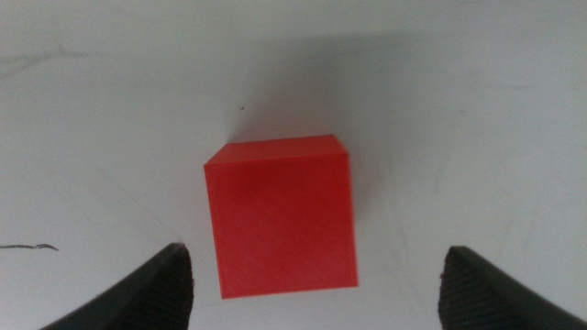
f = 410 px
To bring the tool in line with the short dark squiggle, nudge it left.
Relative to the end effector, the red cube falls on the left.
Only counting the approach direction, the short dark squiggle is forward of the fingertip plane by 6 cm.
